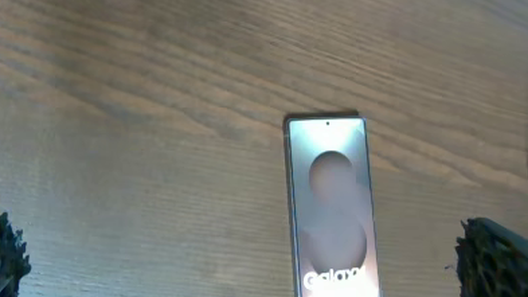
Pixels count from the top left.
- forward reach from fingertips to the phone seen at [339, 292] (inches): 7
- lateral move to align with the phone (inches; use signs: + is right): 3
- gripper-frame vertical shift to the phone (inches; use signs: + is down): 9
